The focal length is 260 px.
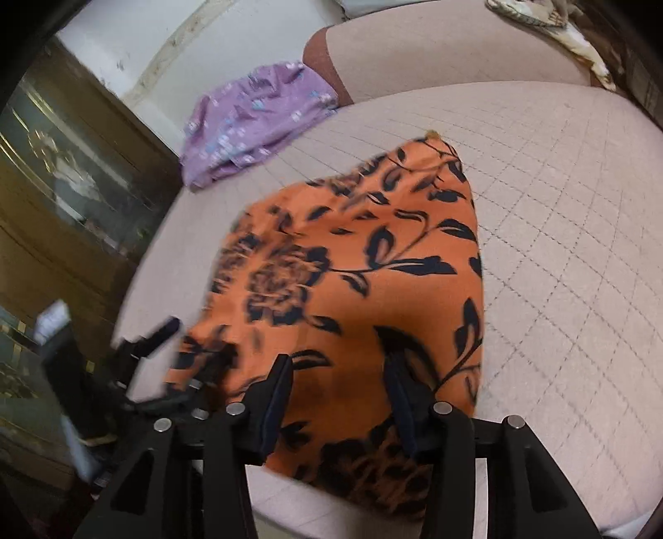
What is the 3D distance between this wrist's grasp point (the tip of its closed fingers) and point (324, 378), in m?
0.016

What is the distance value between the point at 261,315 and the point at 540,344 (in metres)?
0.205

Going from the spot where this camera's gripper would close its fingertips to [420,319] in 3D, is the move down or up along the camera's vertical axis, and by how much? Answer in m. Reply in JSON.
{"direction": "up", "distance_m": 0.021}

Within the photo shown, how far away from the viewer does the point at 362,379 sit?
0.128 meters

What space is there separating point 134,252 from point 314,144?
0.936 metres

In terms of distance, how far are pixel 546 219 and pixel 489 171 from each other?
8.5cm

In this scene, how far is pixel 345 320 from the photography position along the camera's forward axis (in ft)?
0.497

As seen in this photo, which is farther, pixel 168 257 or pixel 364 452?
pixel 168 257

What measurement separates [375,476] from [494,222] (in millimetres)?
214

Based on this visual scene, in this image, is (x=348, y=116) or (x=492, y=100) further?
(x=348, y=116)

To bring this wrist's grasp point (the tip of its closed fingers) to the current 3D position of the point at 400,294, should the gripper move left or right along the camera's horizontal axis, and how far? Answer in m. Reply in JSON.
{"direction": "right", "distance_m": 0.036}

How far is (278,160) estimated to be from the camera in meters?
0.441

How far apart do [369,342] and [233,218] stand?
35.8cm

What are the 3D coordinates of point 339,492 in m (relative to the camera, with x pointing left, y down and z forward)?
(-0.002, 0.099, 0.097)

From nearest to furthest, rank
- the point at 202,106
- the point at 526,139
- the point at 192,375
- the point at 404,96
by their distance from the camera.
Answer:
the point at 192,375
the point at 526,139
the point at 404,96
the point at 202,106

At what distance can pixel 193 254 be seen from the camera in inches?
16.13

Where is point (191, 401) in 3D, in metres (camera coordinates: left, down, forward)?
(0.099, 0.075, 0.142)

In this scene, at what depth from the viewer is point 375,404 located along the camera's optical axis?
0.117m

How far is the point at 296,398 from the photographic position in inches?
5.40

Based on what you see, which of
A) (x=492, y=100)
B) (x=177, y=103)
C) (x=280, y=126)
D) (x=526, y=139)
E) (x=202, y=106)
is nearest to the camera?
(x=526, y=139)

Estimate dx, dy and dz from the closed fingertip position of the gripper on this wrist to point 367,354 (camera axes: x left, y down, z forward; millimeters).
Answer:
(-16, -2, 5)

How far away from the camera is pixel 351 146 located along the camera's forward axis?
353 mm

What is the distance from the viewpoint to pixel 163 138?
33.76 inches

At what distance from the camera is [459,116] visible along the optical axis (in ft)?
0.934

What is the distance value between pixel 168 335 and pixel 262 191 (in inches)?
11.35

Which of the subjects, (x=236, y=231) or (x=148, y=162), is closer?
(x=236, y=231)

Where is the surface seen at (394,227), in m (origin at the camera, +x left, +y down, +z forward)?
(-0.041, -0.045, 0.171)
